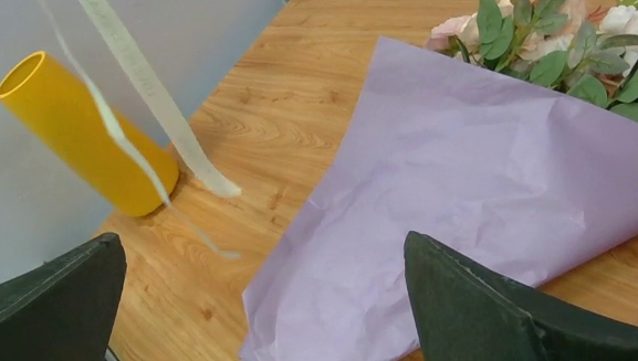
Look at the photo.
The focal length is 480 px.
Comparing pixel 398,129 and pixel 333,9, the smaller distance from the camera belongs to pixel 398,129.
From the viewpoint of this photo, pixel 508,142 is 16.0 in away.
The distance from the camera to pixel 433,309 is 4.9 in.
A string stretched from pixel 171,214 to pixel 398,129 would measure 16.1 in.
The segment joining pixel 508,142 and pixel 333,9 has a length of 21.2 in.
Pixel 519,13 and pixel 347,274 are 12.0 in apart.
